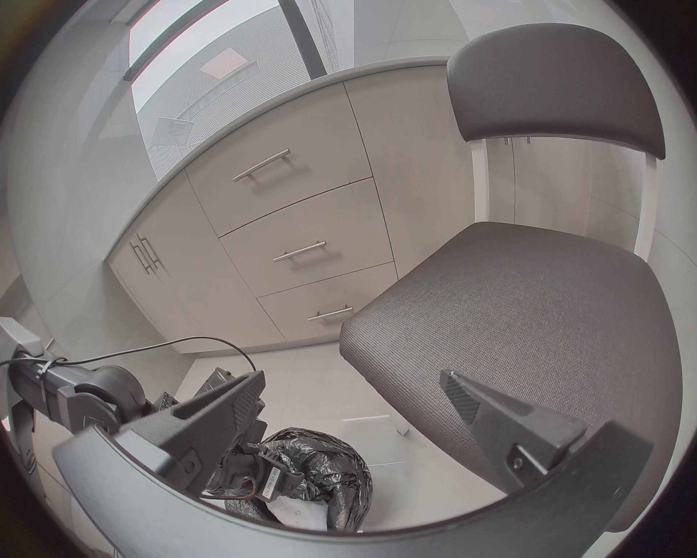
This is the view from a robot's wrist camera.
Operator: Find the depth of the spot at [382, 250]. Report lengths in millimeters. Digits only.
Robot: 482
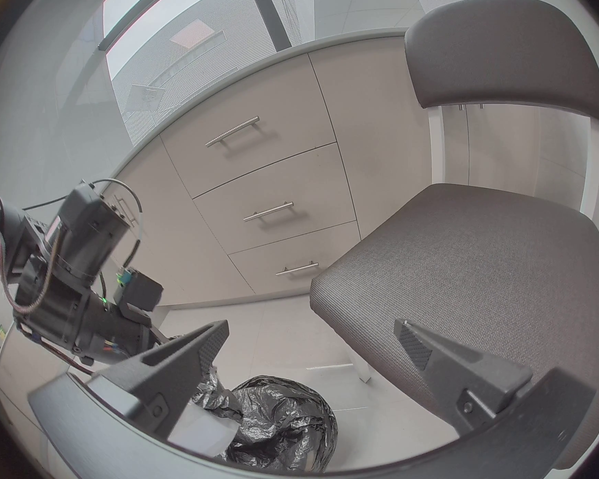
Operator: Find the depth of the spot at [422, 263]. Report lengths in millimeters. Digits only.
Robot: 160
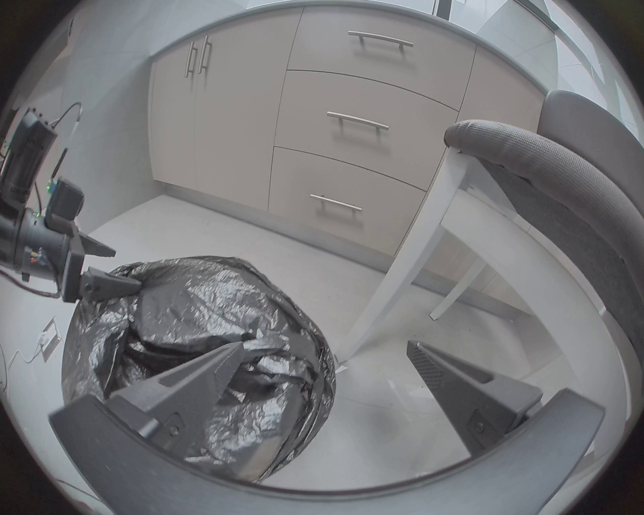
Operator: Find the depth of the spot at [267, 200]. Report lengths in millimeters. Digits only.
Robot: 560
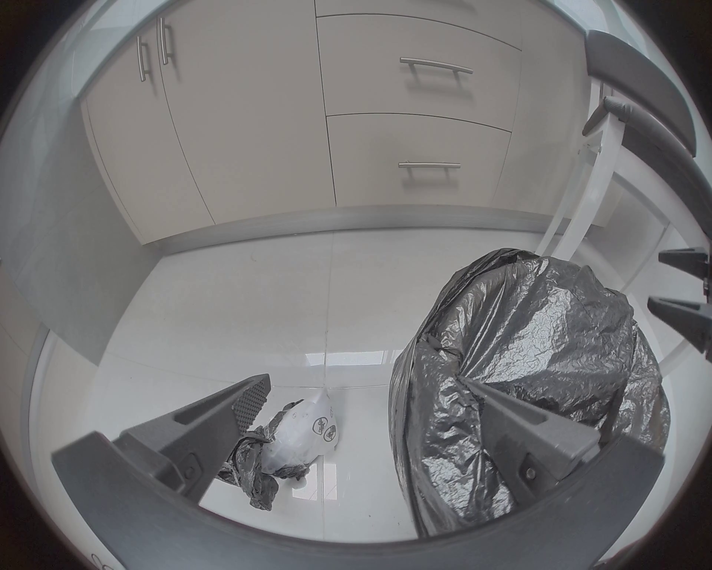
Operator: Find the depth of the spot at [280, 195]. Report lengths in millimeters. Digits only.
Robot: 446
